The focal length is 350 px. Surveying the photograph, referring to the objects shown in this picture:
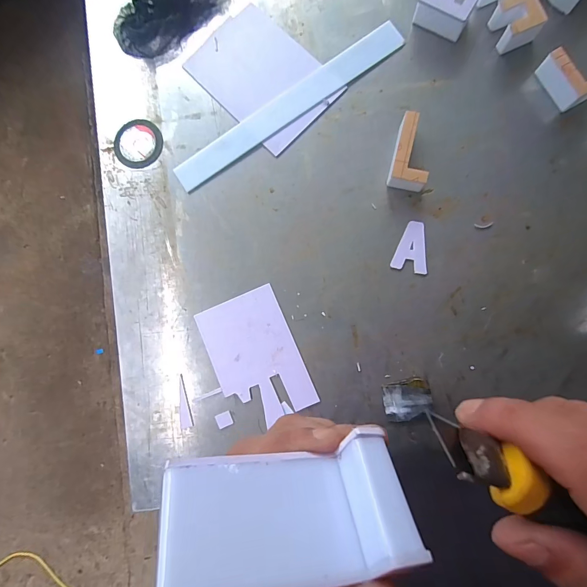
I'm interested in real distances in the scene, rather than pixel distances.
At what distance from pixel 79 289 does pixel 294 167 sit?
127.0cm

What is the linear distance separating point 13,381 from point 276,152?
1.568 metres

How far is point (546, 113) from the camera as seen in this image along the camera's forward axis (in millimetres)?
603

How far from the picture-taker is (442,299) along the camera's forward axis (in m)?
0.570

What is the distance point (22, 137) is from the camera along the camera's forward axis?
1.552 m

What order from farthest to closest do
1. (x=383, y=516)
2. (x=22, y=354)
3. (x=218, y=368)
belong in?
(x=22, y=354) → (x=218, y=368) → (x=383, y=516)

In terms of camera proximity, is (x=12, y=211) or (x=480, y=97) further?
(x=12, y=211)

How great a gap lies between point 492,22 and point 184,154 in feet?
1.874

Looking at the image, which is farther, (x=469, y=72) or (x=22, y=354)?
(x=22, y=354)

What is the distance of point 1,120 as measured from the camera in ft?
5.108

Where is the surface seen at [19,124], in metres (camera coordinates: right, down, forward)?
(-1.204, -0.743, 1.553)

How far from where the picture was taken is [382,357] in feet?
1.859

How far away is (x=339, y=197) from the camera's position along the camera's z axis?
60.3cm

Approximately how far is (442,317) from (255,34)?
59.8 cm

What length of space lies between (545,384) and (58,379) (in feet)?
5.408

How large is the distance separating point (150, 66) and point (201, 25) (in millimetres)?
121

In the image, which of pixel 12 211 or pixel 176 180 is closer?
pixel 176 180

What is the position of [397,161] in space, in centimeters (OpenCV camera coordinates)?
(16.5, -21.0, 56.1)

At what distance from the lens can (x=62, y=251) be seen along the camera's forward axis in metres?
1.509

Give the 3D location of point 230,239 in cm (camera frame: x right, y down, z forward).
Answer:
(-10.8, -9.4, 60.9)

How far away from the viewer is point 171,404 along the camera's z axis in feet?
1.957

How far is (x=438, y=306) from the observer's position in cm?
57.0

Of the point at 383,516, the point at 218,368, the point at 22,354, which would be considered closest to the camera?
the point at 383,516
